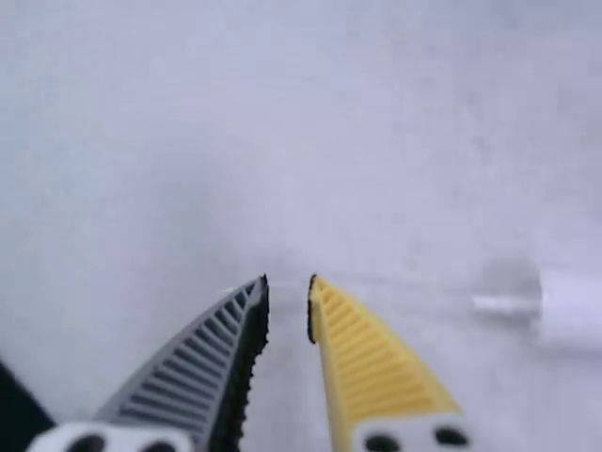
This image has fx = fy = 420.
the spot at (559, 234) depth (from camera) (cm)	14.3
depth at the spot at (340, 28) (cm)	16.5
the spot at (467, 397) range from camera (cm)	16.0
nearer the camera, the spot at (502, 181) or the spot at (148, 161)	spot at (502, 181)
